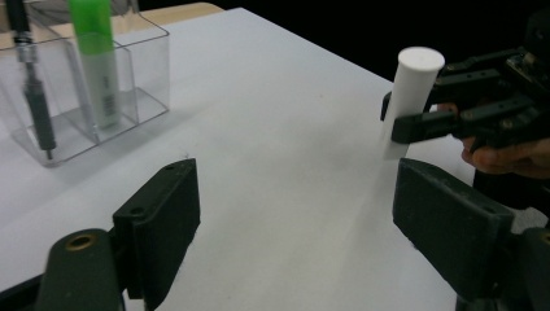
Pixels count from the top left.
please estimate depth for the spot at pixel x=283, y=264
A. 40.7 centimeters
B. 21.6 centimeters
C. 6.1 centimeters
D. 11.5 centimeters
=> B
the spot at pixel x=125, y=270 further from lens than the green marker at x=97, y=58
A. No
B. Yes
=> A
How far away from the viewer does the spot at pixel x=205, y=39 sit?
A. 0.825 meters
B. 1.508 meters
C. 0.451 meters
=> C
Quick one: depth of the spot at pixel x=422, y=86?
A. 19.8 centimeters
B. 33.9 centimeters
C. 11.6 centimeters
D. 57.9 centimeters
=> A
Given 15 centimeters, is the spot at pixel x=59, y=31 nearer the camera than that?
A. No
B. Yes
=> A
